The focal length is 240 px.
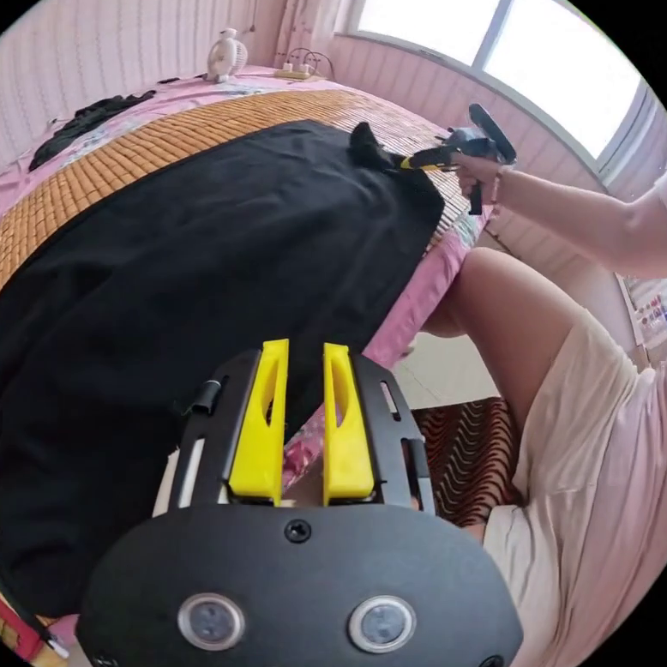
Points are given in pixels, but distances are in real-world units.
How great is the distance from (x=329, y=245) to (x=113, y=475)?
0.398m

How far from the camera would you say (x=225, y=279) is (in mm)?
258

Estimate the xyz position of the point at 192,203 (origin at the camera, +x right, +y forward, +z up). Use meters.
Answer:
(-0.261, 0.371, 0.251)

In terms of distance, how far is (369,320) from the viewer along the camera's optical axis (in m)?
0.347

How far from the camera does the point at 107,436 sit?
148mm

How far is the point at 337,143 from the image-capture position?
24.21 inches

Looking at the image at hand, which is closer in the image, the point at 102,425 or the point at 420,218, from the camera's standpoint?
the point at 102,425

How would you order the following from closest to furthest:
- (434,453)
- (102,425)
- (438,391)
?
(102,425)
(434,453)
(438,391)

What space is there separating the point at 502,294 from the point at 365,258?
1.015 feet

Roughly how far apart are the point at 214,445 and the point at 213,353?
7.30 inches

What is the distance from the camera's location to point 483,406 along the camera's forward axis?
40.6 cm

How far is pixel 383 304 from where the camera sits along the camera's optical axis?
14.44 inches

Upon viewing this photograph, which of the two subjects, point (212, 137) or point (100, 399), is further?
point (212, 137)

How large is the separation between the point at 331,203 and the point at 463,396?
113.7cm

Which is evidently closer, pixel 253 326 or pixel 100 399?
pixel 100 399

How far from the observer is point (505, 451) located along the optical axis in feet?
1.071

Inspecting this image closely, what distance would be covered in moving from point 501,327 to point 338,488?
500 millimetres

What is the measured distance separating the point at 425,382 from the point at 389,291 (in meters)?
0.887

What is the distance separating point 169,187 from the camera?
388mm

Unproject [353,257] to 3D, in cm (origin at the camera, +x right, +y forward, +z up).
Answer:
(3.3, 37.3, 12.0)

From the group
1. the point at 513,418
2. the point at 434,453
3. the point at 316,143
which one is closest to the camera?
the point at 513,418

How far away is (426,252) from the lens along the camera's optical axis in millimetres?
465

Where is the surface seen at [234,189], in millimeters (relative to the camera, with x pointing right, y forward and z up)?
(-193, 413, 295)
